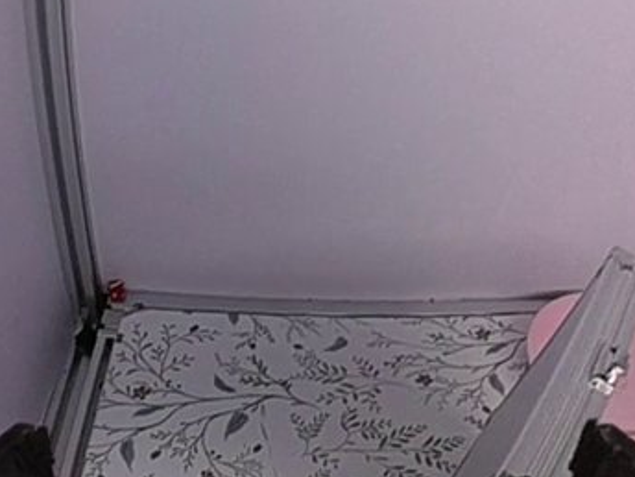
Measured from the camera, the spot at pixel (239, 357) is 58.8 cm away.
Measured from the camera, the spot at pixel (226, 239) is 62.9 cm away.
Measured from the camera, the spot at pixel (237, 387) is 56.1 cm away.
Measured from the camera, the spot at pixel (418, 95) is 54.4 cm away.
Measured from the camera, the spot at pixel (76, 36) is 49.4 cm away.
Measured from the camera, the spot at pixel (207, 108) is 54.2 cm away.
